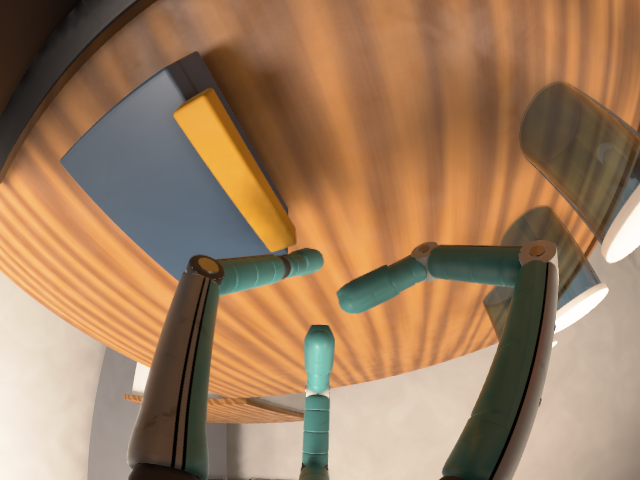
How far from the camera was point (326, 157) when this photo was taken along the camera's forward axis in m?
0.22

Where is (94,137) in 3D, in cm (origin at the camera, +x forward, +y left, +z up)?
(10.8, 12.3, 5.6)

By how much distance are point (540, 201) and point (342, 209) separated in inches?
10.38

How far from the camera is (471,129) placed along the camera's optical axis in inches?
8.06

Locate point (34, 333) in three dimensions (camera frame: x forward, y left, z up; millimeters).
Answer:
(1144, 2072, -679)

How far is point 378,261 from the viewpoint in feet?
1.08

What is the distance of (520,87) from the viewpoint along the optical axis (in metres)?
0.17

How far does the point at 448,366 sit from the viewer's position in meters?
1.93

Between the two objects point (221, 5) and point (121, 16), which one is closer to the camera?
point (121, 16)

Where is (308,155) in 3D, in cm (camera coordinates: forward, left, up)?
(21.8, 0.9, 6.9)

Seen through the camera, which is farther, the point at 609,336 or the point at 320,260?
the point at 609,336

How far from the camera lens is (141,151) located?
0.395 ft

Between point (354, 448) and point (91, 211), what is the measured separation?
7.663 feet

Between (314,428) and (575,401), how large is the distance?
102.98 inches

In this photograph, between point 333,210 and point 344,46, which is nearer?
point 344,46

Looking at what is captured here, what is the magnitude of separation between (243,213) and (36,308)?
2.39 m

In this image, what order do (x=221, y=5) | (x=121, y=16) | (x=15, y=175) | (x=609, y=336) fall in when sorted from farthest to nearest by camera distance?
(x=609, y=336) → (x=15, y=175) → (x=221, y=5) → (x=121, y=16)

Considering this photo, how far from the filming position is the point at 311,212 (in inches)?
10.39

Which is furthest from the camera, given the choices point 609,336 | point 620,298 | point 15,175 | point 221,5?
point 620,298

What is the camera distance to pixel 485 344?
0.70m

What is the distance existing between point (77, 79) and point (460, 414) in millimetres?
2469

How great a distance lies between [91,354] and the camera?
159.8cm

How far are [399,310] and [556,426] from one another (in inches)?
90.03
